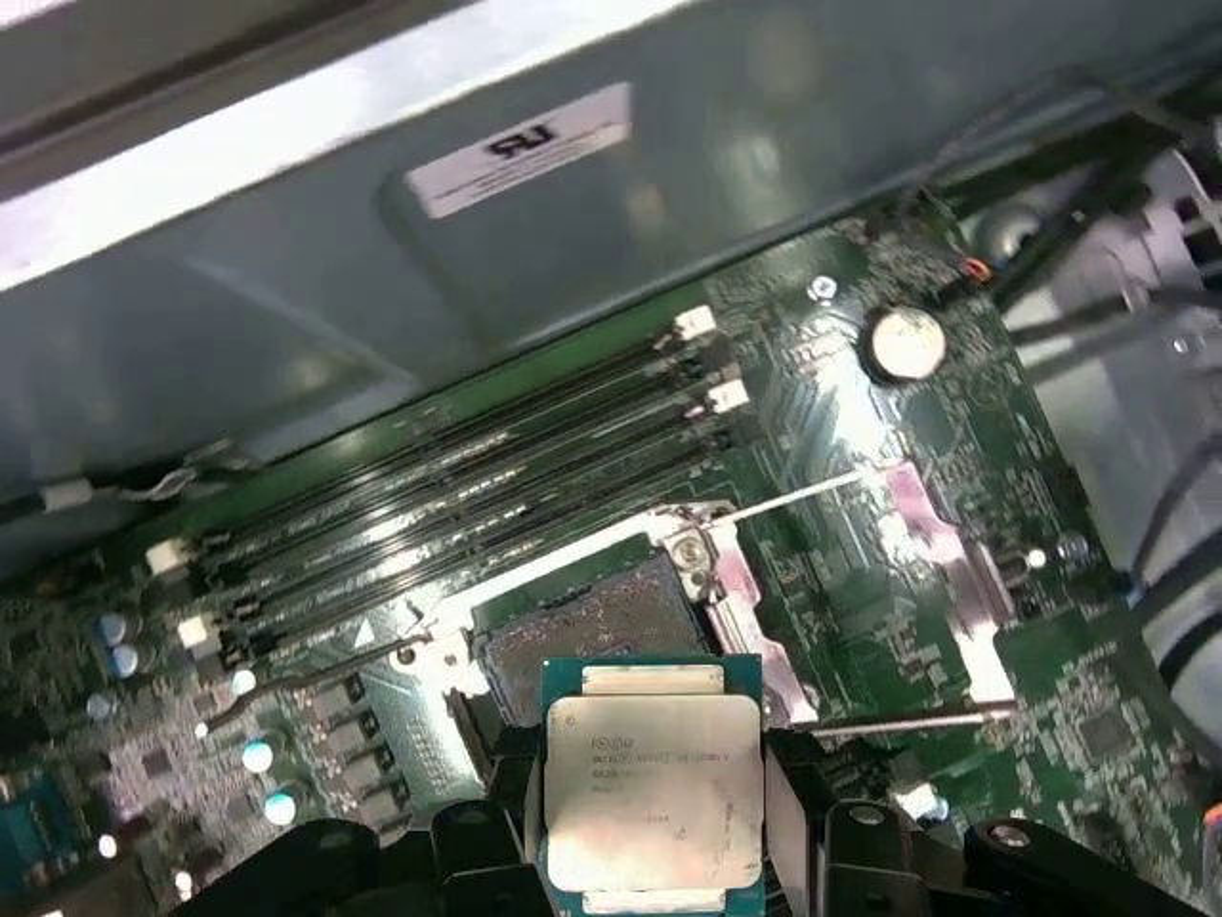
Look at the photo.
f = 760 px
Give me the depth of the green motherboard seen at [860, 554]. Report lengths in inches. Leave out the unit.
8.3
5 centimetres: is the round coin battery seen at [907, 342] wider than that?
nope
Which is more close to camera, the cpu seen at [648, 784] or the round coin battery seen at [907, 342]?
cpu
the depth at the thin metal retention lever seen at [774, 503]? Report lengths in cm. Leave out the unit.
21.1
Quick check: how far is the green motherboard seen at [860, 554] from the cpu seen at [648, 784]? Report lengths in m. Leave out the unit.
0.096
